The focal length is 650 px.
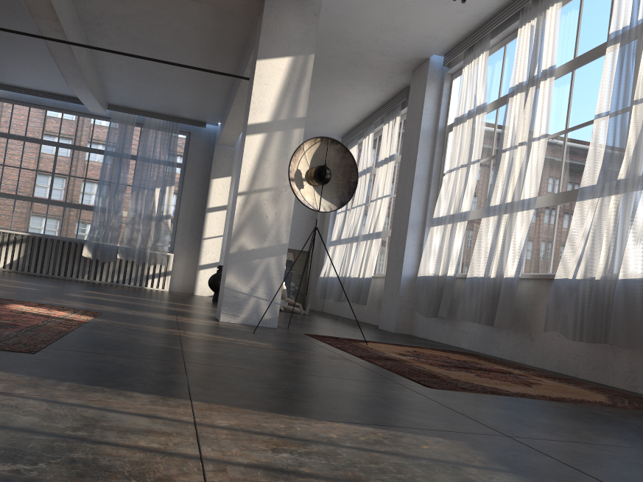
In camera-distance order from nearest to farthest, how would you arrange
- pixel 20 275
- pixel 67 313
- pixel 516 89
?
pixel 67 313
pixel 516 89
pixel 20 275

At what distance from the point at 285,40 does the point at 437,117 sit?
10.9ft

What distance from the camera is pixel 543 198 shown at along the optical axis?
6.52 m

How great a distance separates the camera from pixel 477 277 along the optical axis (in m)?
6.99

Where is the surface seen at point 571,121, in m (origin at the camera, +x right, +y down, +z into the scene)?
(2.40, -1.14, 6.28)

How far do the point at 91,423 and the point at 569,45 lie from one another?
245 inches

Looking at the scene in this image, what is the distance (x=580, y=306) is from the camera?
5158 millimetres

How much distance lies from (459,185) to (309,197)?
2.63m

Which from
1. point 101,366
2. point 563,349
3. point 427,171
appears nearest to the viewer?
point 101,366

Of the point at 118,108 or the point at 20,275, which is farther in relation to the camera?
the point at 118,108

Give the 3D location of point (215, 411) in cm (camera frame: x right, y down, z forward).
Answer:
(-33, 54, 204)

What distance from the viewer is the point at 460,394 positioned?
325 centimetres

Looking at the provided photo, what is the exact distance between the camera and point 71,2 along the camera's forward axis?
9.17 meters

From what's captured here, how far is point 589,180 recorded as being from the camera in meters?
5.52

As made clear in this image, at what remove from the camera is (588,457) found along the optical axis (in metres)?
2.09

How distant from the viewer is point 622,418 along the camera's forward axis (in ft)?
10.4

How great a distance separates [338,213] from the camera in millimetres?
14310

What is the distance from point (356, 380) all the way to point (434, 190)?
631 cm

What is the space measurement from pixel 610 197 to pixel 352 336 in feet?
9.67

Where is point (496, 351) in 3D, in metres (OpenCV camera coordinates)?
(1.83, 1.15, 6.74)

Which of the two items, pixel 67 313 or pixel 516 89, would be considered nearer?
pixel 67 313

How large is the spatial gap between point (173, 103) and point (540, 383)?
11.3 m

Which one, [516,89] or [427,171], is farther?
[427,171]
